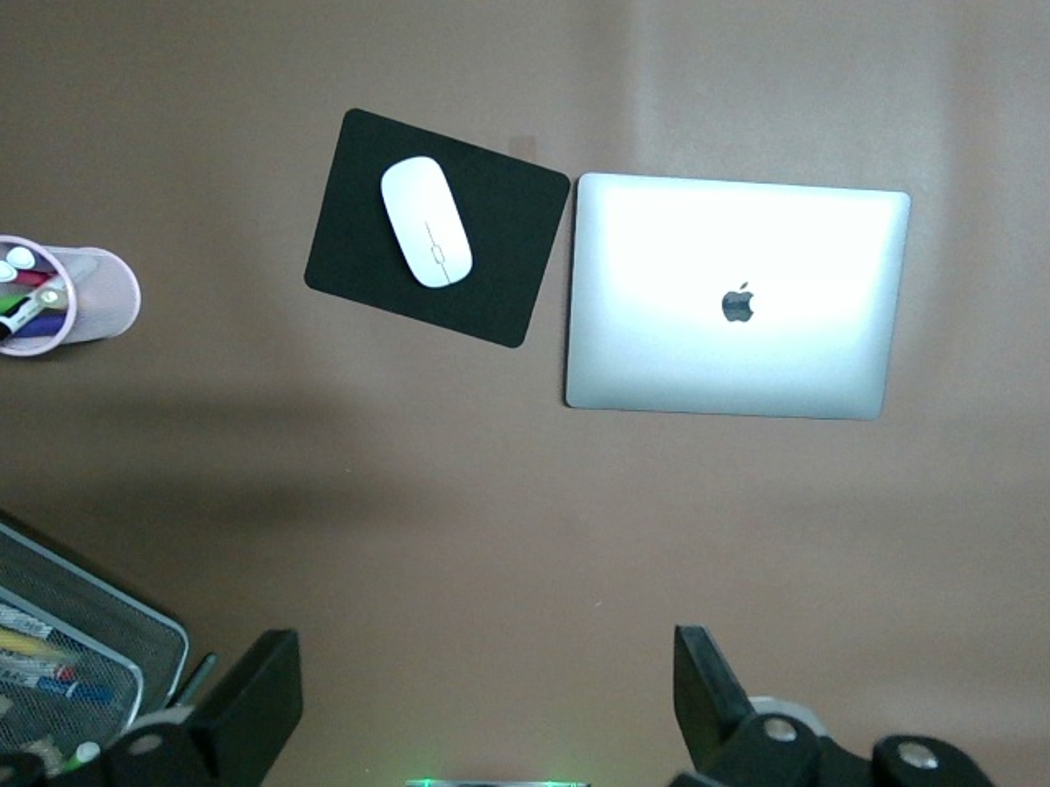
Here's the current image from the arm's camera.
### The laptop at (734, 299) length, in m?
Estimated 0.305 m.

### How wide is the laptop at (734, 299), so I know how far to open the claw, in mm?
Looks like 209 mm.

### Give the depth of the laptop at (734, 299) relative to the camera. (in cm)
Close to 58.5 cm.

